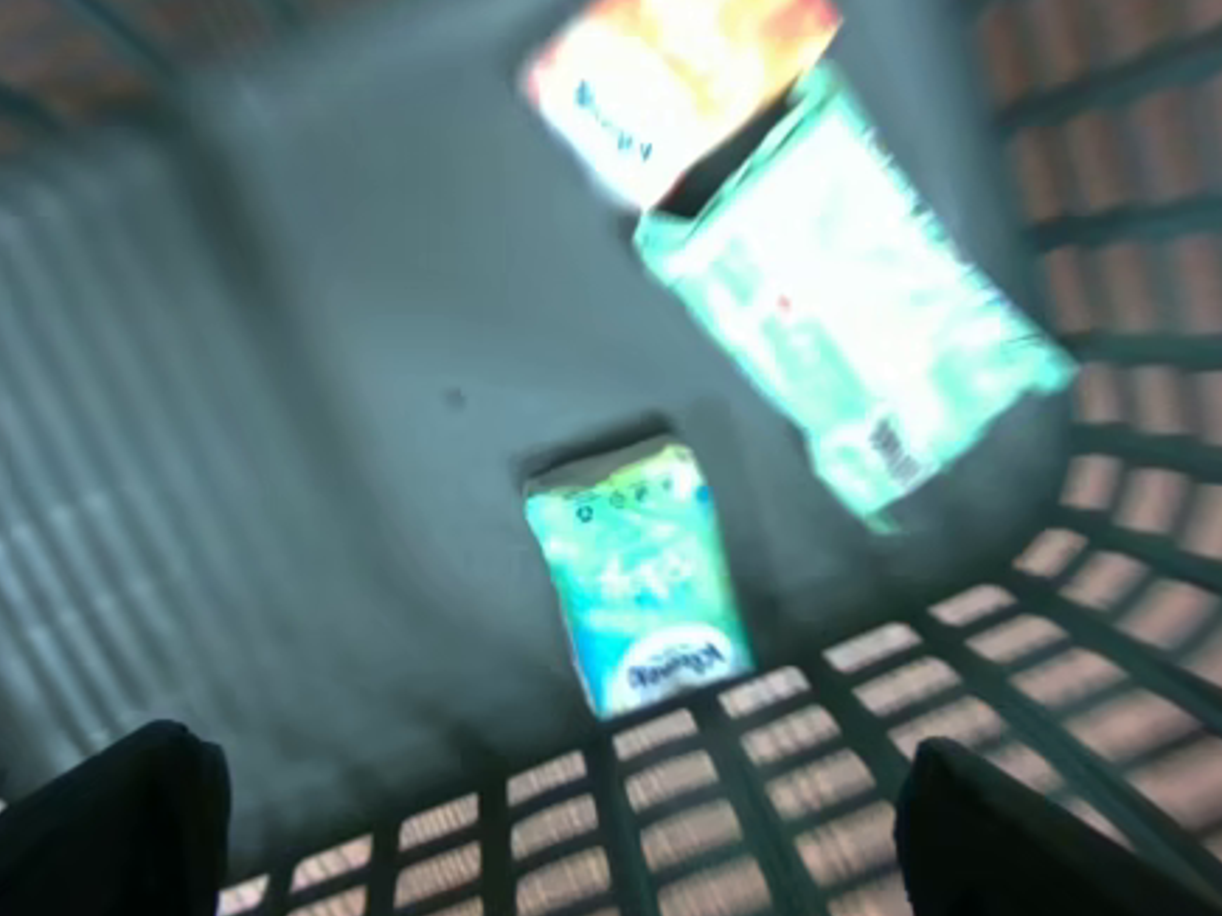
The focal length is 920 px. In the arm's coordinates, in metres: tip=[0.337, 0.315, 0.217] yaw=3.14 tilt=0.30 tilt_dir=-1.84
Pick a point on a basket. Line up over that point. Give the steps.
Basket: pixel (1184, 664)
Going straight down, the gripper lands at: (501, 454)
Error right in the picture ≈ 0.164 m
Error up in the picture ≈ -0.038 m
Picture right, in the arm's axes = (cos(yaw), sin(yaw)) = (cos(3.14), sin(3.14)) = (-1.000, 0.002)
Picture up, in the arm's axes = (-sin(yaw), cos(yaw)) = (-0.002, -1.000)
Move = error right · picture right + error up · picture up = 0.164 · (-1.000, 0.002) + (-0.038) · (-0.002, -1.000) = (-0.164, 0.038) m
New position = tip + move = (0.337, 0.315) + (-0.164, 0.038) = (0.173, 0.353) m
Distance to move = √((-0.164)² + 0.038²) = 0.168 m
Already lined up (within 0.02 m)? 0.168 ≥ 0.02, so no
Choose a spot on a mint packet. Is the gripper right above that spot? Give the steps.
Mint packet: pixel (866, 324)
Going straight down, the gripper lands at: (501, 454)
Error right in the picture ≈ 0.105 m
Error up in the picture ≈ 0.042 m
Picture right, in the arm's axes = (cos(yaw), sin(yaw)) = (cos(3.14), sin(3.14)) = (-1.000, 0.002)
Picture up, in the arm's axes = (-sin(yaw), cos(yaw)) = (-0.002, -1.000)
Move = error right · picture right + error up · picture up = 0.105 · (-1.000, 0.002) + 0.042 · (-0.002, -1.000) = (-0.105, -0.042) m
New position = tip + move = (0.337, 0.315) + (-0.105, -0.042) = (0.232, 0.273) m
Distance to move = √((-0.105)² + (-0.042)²) = 0.113 m
Lined up (within 0.02 m)? 0.113 ≥ 0.02, so no
